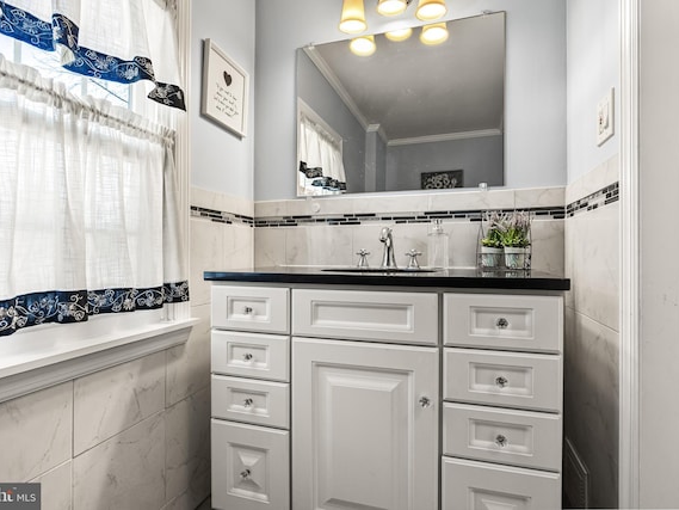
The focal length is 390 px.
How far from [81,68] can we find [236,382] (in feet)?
3.30

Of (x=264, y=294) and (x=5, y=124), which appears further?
(x=264, y=294)

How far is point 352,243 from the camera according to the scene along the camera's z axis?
1.87m

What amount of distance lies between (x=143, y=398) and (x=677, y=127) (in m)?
1.68

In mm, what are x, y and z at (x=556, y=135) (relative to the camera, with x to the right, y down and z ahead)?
(904, -497, 1601)

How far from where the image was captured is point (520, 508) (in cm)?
102

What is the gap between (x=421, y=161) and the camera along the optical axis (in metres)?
1.79

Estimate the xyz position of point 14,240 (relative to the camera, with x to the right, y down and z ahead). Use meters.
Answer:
(-0.74, -0.03, 0.88)

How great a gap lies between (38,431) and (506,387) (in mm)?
1198

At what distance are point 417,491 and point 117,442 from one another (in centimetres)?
91

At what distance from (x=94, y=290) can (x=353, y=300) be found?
0.73 m

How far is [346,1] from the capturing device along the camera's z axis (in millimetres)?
1748

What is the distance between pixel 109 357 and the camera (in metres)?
1.12

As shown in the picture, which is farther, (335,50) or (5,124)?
(335,50)

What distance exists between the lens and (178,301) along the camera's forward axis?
1.33m

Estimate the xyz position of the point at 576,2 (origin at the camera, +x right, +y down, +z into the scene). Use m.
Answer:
(0.89, -0.94, 1.44)

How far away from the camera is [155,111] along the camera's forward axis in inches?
52.3

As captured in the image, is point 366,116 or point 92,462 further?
point 366,116

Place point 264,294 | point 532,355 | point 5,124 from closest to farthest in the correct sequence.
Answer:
1. point 5,124
2. point 532,355
3. point 264,294

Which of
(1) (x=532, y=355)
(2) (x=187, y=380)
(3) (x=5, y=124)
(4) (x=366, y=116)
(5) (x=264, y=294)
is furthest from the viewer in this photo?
(4) (x=366, y=116)

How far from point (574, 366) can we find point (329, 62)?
1.73 meters

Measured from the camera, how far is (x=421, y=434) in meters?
1.11

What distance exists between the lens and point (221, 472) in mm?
1304
